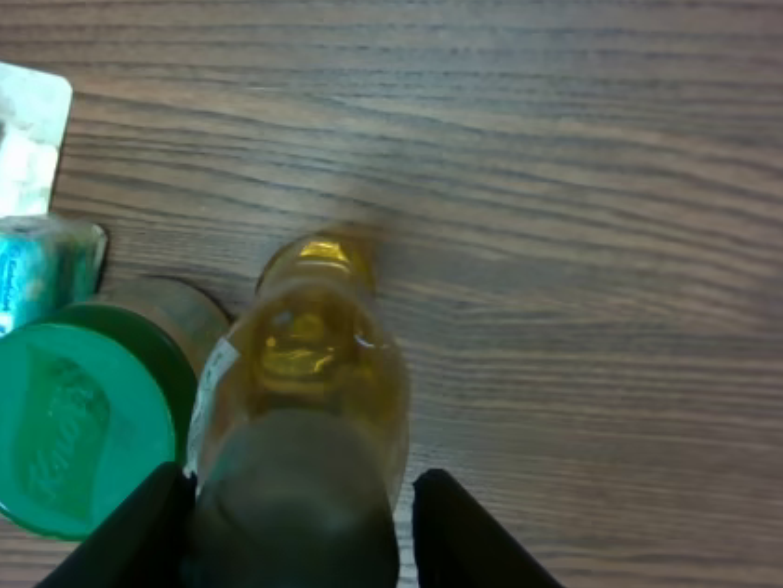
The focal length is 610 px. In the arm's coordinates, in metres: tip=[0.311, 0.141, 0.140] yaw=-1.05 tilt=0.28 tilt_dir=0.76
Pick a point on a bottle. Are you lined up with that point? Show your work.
Bottle: pixel (296, 445)
Where the gripper would land: (317, 498)
Error right in the image ≈ -0.003 m
Error up in the image ≈ 0.013 m
Image right, in the arm's axes = (cos(yaw), sin(yaw)) = (cos(-1.05), sin(-1.05)) = (0.498, -0.867)
Image up, in the arm's axes = (-sin(yaw), cos(yaw)) = (0.867, 0.498)
Move = error right × image right + error up × image up = -0.003 × (0.498, -0.867) + 0.013 × (0.867, 0.498) = (0.010, 0.009) m
Target = tip + move = (0.311, 0.141) + (0.010, 0.009) = (0.321, 0.150) m
Distance to move = √(0.010² + 0.009²) = 0.013 m
Lined up (within 0.02 m)? 0.013 < 0.02, so yes
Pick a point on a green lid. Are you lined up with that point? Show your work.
Green lid: pixel (77, 399)
Where the gripper would land: (317, 498)
Error right in the image ≈ -0.072 m
Error up in the image ≈ -0.012 m, ignoring height (the point only appears above the landing spot because of the viewpoint)
Image right, in the arm's axes = (cos(yaw), sin(yaw)) = (cos(-1.05), sin(-1.05)) = (0.498, -0.867)
Image up, in the arm's axes = (-sin(yaw), cos(yaw)) = (0.867, 0.498)
Move = error right × image right + error up × image up = -0.072 × (0.498, -0.867) + (-0.012) × (0.867, 0.498) = (-0.046, 0.056) m
Target = tip + move = (0.311, 0.141) + (-0.046, 0.056) = (0.265, 0.197) m
Distance to move = √((-0.046)² + 0.056²) = 0.072 m
Lined up (within 0.02 m)? 0.072 ≥ 0.02, so no
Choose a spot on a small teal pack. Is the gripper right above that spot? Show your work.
Small teal pack: pixel (36, 261)
Where the gripper would land: (317, 498)
Error right in the image ≈ -0.102 m
Error up in the image ≈ 0.023 m
Image right, in the arm's axes = (cos(yaw), sin(yaw)) = (cos(-1.05), sin(-1.05)) = (0.498, -0.867)
Image up, in the arm's axes = (-sin(yaw), cos(yaw)) = (0.867, 0.498)
Move = error right × image right + error up × image up = -0.102 × (0.498, -0.867) + 0.023 × (0.867, 0.498) = (-0.031, 0.100) m
Target = tip + move = (0.311, 0.141) + (-0.031, 0.100) = (0.280, 0.241) m
Distance to move = √((-0.031)² + 0.100²) = 0.105 m
Lined up (within 0.02 m)? 0.105 ≥ 0.02, so no
